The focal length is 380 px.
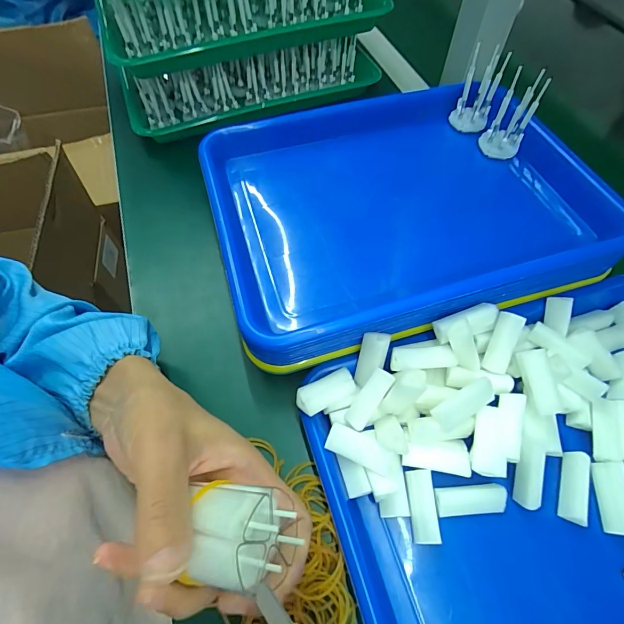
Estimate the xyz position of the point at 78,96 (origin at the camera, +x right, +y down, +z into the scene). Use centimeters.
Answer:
(-53.8, -49.5, 86.8)

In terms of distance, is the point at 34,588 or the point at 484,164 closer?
the point at 34,588

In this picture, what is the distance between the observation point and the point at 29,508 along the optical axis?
185 mm

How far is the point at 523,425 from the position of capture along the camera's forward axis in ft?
0.878

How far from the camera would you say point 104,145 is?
774 millimetres

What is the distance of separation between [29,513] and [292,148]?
1.204 feet

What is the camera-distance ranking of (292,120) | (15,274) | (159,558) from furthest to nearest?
(292,120) → (15,274) → (159,558)

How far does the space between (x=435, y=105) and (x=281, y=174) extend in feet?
0.596

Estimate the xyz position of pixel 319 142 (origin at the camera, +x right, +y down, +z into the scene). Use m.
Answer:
(0.008, -0.182, 0.405)

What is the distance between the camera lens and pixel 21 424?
193 mm

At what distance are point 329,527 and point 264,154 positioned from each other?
1.138 ft

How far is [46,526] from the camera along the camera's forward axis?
0.622 feet

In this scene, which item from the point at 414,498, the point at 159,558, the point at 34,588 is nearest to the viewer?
the point at 159,558

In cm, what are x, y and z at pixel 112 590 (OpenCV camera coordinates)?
(-11.3, 15.8, 21.5)

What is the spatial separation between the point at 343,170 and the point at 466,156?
0.447 feet

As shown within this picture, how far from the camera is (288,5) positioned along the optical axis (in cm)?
45.7

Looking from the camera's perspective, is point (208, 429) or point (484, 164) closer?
point (208, 429)

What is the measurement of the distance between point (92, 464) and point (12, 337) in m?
0.121

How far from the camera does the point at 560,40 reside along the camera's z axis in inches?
58.81

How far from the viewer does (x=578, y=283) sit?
32.8cm

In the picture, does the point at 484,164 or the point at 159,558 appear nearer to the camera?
the point at 159,558

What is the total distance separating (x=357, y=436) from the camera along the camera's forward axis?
26.9 cm
